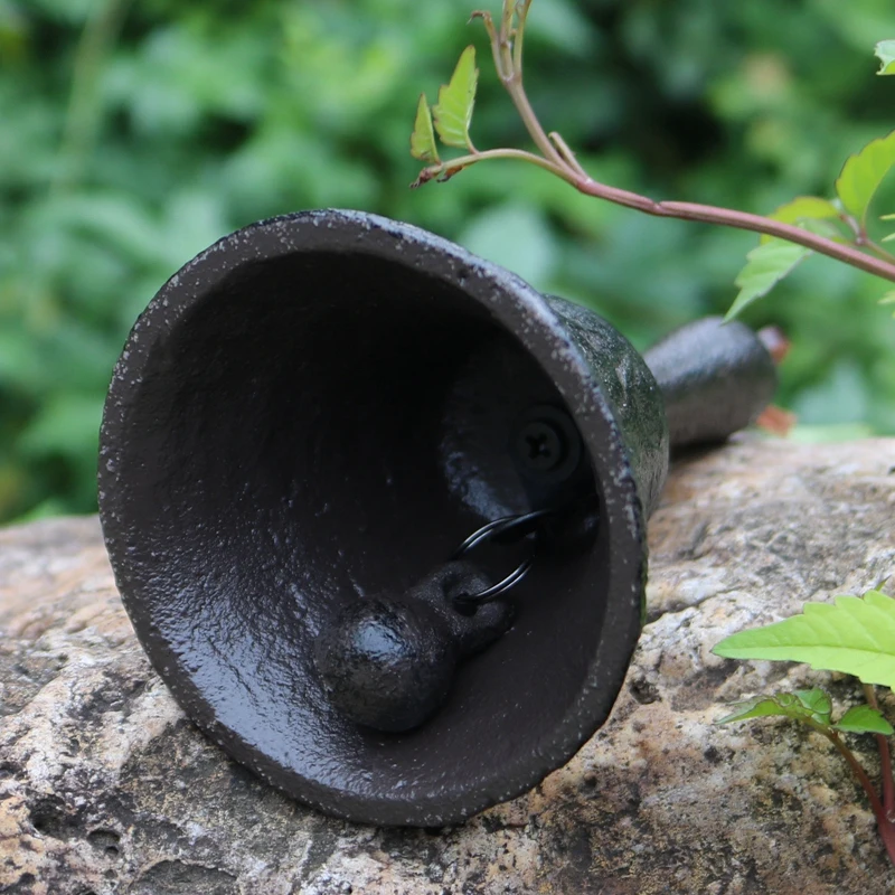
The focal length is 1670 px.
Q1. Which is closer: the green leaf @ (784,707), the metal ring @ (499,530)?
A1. the green leaf

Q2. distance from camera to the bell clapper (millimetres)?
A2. 236 millimeters

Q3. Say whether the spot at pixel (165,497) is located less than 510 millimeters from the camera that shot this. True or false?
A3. true

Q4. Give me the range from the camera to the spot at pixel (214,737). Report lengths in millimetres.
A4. 236 millimeters

